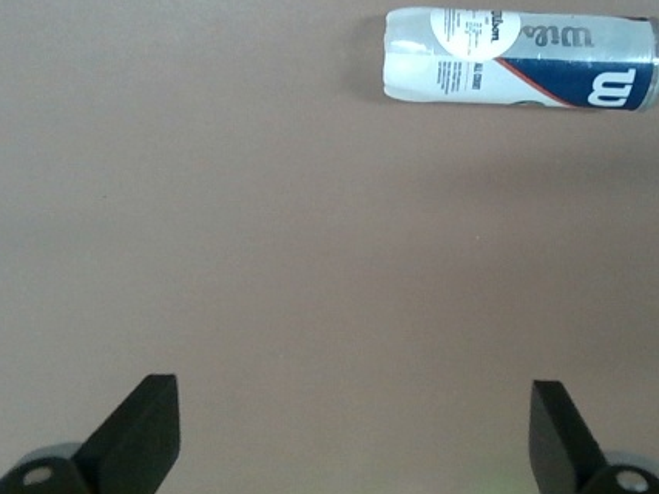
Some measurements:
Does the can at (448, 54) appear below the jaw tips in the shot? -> No.
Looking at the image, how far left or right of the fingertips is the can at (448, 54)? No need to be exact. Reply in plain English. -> Roughly 2 inches right for the can.
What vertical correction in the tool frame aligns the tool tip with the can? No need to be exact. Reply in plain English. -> Around 5 inches up, I think.
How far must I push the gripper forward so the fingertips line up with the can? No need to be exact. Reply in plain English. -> 12 inches from the fingertips.
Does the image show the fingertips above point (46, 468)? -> Yes.
